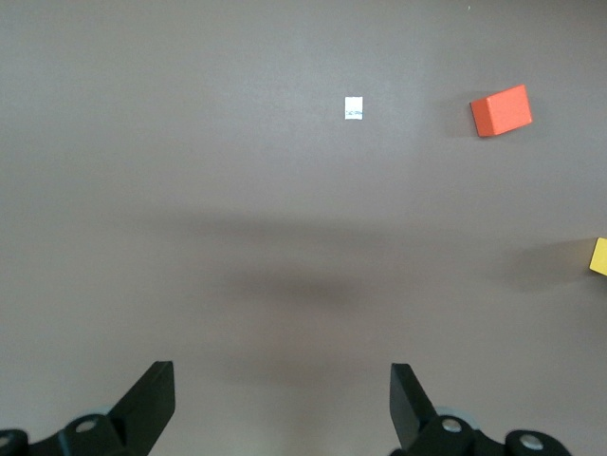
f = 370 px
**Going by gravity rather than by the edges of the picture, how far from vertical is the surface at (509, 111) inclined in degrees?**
89

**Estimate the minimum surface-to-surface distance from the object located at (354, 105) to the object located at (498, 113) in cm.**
14.4

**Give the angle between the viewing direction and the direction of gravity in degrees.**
12

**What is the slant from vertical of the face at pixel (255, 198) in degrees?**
90

